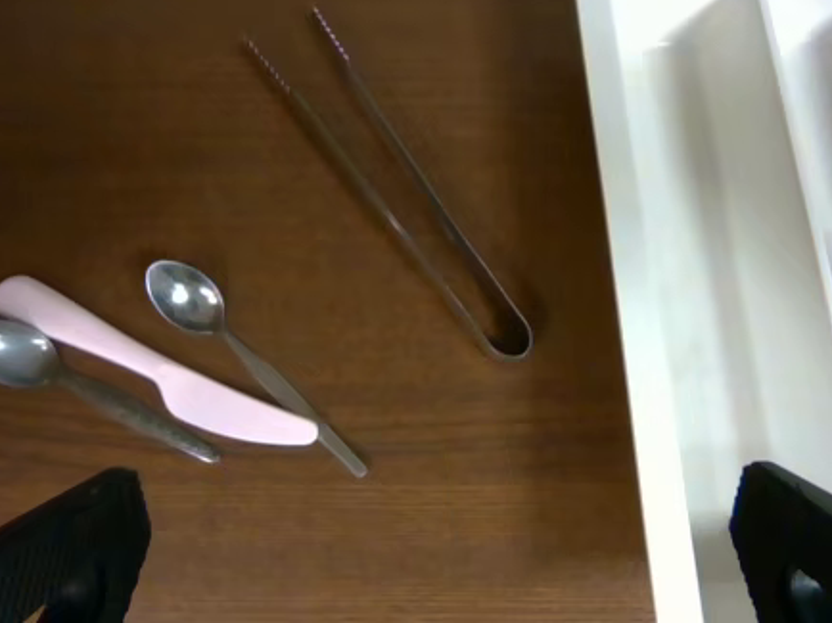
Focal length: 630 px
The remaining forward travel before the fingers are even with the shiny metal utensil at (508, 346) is 18.8 cm.
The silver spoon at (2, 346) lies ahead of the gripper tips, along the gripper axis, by 16.9 cm.
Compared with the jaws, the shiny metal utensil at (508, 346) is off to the right.
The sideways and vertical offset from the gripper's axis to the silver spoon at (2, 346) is 20.2 cm left and 7.9 cm down.
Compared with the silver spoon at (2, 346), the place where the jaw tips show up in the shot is lower.
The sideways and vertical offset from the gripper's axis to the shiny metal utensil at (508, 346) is 3.2 cm right and 9.0 cm down.
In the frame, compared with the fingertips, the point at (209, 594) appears lower.
